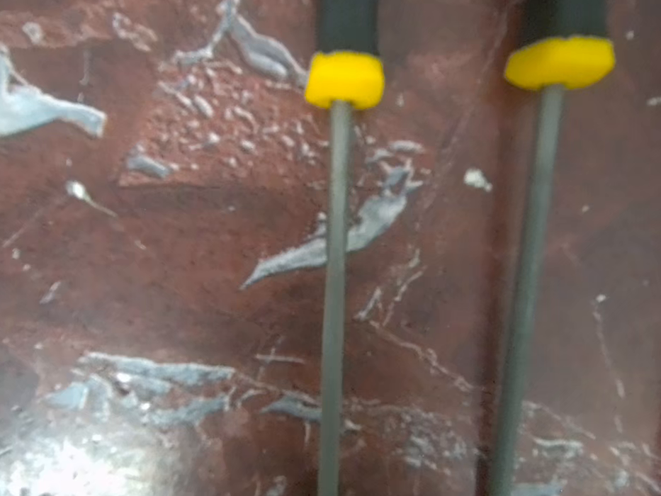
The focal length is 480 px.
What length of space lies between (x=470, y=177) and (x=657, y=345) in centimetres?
5.2

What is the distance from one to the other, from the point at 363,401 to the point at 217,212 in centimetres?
4.5

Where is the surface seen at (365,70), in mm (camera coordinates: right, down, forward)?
(5, -26, 77)

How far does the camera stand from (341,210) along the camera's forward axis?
86 mm

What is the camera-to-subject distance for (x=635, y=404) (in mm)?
100

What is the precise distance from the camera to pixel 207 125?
8.9cm

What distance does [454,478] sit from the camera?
99mm

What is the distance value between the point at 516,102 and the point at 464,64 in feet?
0.040

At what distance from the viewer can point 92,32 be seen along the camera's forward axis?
8.6cm

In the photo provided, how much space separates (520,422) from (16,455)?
10.1 cm

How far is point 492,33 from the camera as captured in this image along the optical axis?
0.091 metres

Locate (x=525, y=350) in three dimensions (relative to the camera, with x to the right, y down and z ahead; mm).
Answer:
(38, 19, 94)

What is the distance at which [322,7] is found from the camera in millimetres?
77

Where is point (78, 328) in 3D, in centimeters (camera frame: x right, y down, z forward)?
(-4.8, 1.5, 9.0)

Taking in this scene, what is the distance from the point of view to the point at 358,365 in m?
0.095

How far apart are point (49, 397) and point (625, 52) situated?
0.127 metres

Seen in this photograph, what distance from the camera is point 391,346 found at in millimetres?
95

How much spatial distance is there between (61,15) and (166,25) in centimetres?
1.8
